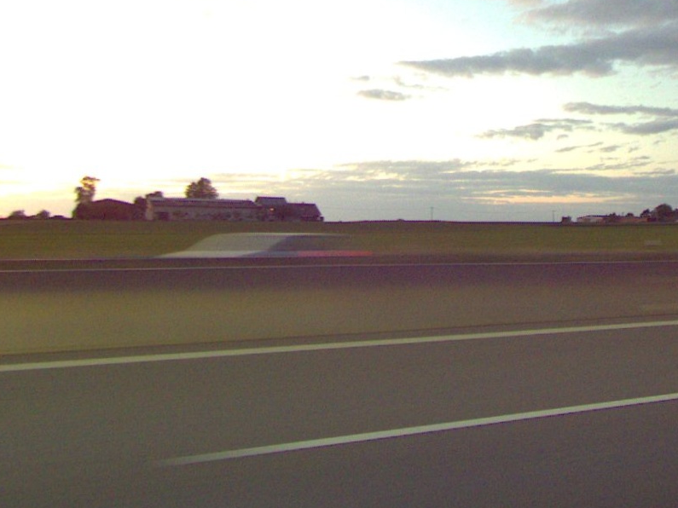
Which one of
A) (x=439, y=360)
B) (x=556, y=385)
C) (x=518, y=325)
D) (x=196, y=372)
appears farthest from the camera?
(x=518, y=325)

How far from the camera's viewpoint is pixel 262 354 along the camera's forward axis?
8.99 metres

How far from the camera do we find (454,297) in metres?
11.3

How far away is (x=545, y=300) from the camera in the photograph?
472 inches

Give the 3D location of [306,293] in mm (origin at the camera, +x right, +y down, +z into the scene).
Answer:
(-380, 465, 10352)

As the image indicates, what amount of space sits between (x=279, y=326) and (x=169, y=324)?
1281mm

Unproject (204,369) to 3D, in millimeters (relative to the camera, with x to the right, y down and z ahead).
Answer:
(-1257, 1041, 8093)

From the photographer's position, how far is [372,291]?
35.4 ft

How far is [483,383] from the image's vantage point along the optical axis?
7538 mm

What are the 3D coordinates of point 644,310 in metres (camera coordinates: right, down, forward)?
(4.72, 0.84, 12.69)

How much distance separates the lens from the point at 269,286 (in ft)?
33.4

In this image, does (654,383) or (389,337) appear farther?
(389,337)

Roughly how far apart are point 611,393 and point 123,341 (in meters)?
5.12

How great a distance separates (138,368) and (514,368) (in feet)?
11.9

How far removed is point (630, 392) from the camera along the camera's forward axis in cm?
714

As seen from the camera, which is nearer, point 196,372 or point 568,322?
point 196,372

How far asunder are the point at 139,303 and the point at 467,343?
12.3ft

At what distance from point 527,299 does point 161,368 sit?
18.9 ft

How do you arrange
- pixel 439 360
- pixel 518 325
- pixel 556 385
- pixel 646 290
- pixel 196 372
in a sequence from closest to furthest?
pixel 556 385
pixel 196 372
pixel 439 360
pixel 518 325
pixel 646 290

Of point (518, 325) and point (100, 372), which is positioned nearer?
point (100, 372)

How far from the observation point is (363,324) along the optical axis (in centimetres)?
1054

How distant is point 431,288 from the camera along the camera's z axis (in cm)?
1113

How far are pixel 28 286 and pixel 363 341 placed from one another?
3649mm
